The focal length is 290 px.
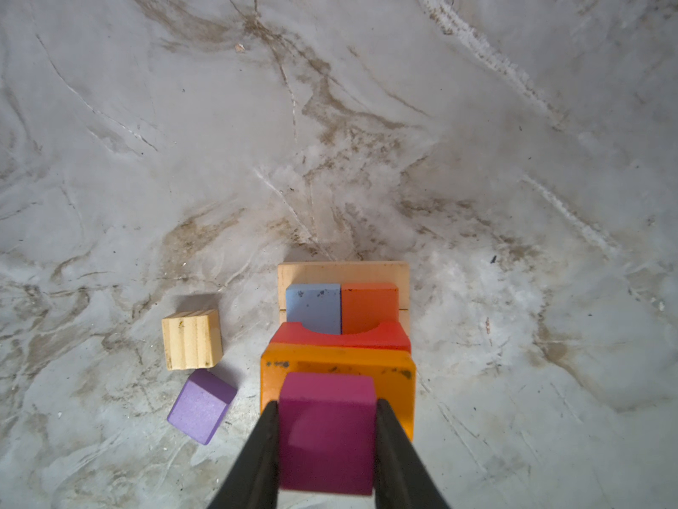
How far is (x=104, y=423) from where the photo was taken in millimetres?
187

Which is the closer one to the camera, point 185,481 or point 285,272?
point 285,272

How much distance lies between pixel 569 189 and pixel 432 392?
139mm

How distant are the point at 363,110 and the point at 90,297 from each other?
207mm

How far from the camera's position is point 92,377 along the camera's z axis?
185mm

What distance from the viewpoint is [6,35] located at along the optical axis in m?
0.17

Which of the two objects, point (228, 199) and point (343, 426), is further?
point (228, 199)

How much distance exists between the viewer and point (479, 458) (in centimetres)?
18.4

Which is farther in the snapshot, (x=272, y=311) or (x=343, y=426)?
(x=272, y=311)

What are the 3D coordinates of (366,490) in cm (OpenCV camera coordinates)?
(0.8, 6.5, 8.5)

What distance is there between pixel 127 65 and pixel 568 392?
328 millimetres

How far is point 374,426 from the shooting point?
0.09 metres

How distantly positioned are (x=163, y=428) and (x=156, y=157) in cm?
16.6

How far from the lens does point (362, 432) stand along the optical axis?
8.6cm

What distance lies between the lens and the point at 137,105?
0.562ft

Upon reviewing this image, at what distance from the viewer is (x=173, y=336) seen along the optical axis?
16.7cm

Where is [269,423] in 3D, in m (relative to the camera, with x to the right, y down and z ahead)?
(-0.020, 0.045, 0.080)

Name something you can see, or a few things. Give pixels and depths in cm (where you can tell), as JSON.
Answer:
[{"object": "light blue block", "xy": [313, 309], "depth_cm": 14.9}, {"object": "red arch block", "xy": [393, 339], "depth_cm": 12.4}, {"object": "orange block", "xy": [395, 397]}, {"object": "tan ridged block", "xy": [190, 339], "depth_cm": 16.7}, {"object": "purple cube", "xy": [201, 405], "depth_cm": 16.9}, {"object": "magenta cube", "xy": [325, 432], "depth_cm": 8.6}]
